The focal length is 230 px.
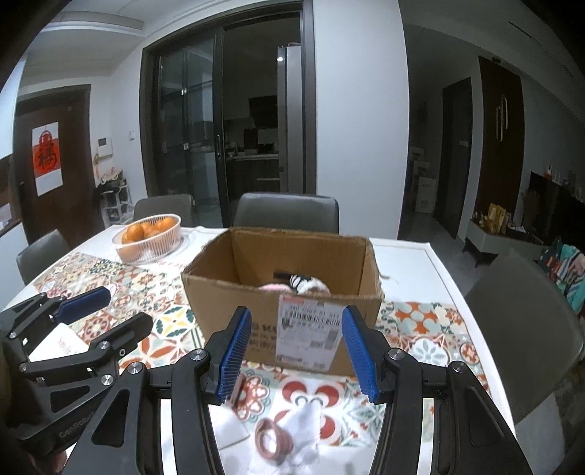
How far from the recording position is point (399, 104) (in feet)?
3.467

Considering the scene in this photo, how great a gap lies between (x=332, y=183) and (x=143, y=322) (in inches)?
55.59

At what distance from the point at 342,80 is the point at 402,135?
1.663 feet

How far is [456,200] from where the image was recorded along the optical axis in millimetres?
2319

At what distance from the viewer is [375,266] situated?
256mm

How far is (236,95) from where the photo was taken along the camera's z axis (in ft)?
9.772

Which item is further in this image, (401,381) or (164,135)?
(164,135)

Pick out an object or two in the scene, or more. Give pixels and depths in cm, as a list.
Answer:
- black-and-white sock (307,283): 29.4 cm
- white cloth (307,420): 21.9 cm
- open cardboard box (249,292): 22.7 cm

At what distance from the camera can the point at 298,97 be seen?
50.53 inches

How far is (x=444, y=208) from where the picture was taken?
2.730 metres

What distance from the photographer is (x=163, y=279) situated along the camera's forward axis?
0.491m

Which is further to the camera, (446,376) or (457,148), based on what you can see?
(457,148)

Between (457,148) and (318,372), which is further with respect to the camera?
(457,148)

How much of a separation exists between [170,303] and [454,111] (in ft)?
11.531

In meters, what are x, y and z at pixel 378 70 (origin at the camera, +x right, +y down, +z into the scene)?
(0.507, -1.109, 0.977)

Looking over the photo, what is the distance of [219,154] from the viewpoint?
153.2 cm

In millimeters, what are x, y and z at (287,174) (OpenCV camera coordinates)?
(-62, -583, 1632)

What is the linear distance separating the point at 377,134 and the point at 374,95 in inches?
10.24
